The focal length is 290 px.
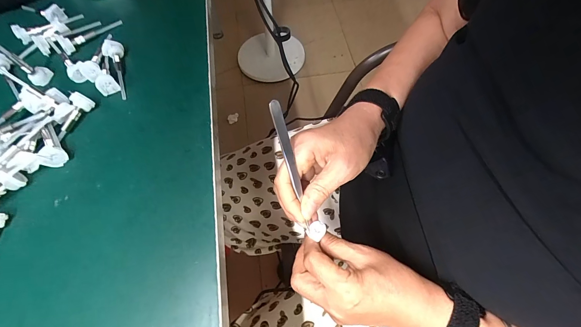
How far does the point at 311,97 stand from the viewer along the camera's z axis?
1.20 m

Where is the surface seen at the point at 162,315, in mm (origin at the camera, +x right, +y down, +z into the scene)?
(-82, 97, 183)

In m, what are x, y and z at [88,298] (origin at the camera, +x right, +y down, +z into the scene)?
(-0.133, 0.089, 0.189)

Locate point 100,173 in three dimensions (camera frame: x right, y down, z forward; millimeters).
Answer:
(-157, 8, 237)

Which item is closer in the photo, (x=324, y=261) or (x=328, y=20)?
(x=324, y=261)

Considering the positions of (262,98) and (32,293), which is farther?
(262,98)

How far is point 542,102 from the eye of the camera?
20.6 centimetres

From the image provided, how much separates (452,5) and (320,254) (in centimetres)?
29.4

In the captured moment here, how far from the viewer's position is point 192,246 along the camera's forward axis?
204mm

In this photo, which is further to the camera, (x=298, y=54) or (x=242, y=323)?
(x=298, y=54)

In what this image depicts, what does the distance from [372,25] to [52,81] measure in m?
1.34

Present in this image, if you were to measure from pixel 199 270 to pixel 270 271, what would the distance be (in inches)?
27.76

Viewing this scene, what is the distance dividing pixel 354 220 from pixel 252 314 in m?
0.23

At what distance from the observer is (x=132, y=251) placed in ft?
0.67

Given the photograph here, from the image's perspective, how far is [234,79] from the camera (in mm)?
1106

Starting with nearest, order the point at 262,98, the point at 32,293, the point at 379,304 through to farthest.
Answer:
the point at 32,293 → the point at 379,304 → the point at 262,98

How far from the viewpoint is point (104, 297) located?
7.44 inches

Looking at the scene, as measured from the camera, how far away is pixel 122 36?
0.31 m

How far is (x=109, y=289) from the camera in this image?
19.1 cm

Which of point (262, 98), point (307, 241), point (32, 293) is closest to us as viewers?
point (32, 293)

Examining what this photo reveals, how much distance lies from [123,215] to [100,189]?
0.109 ft

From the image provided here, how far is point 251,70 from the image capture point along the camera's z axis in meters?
1.12

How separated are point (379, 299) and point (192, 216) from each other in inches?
6.55
